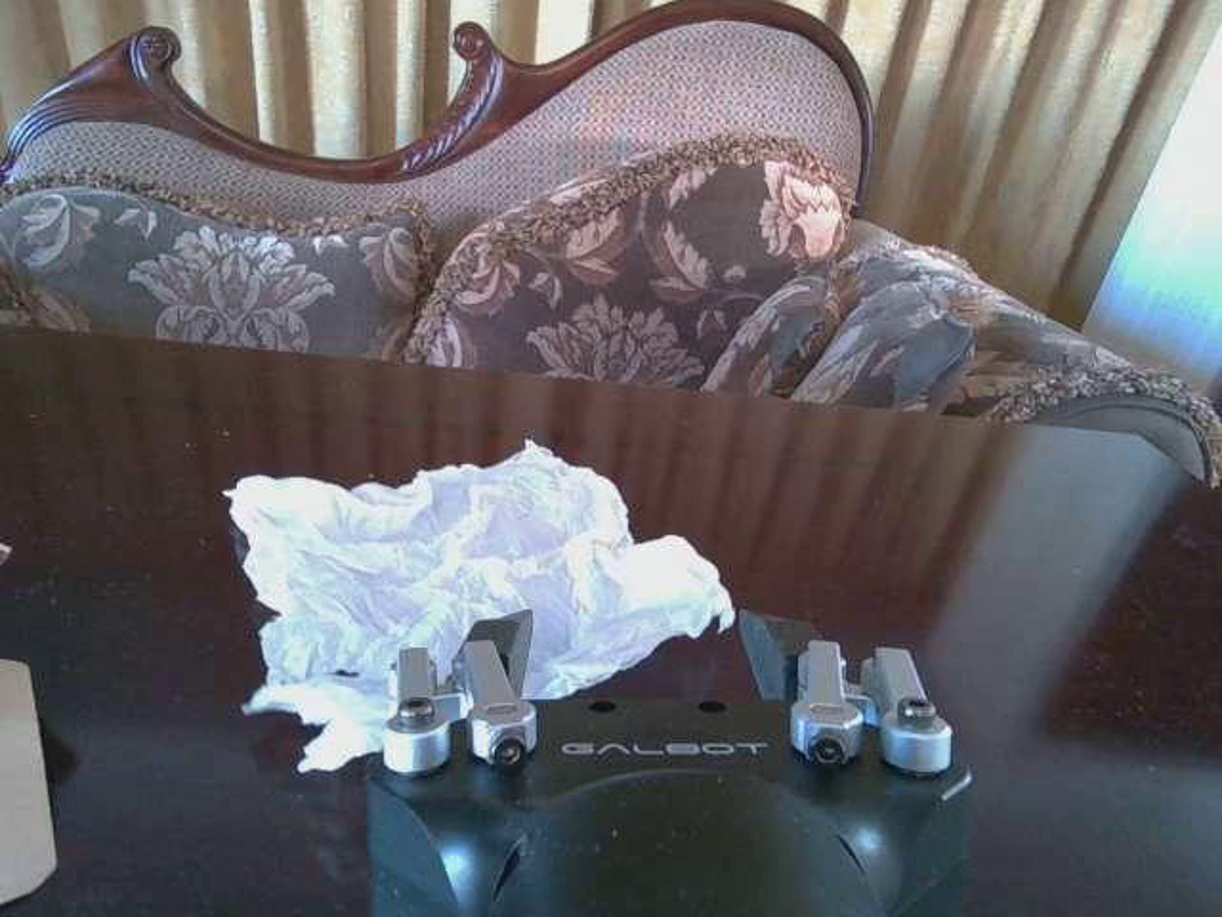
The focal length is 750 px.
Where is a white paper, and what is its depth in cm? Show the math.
Pixel: (371, 572)
Edge pixels: (265, 626), (714, 569)
Size in the image = √((714 - 265)² + (626 - 569)²) = 453 px
Actual size ≈ 14.7 cm
Depth = focal length × actual size / size in the image = 750 × 14.7 / 453 = 24.3 cm
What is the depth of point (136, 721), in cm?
20.0
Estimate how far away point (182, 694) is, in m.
0.210
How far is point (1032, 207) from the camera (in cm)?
214.4
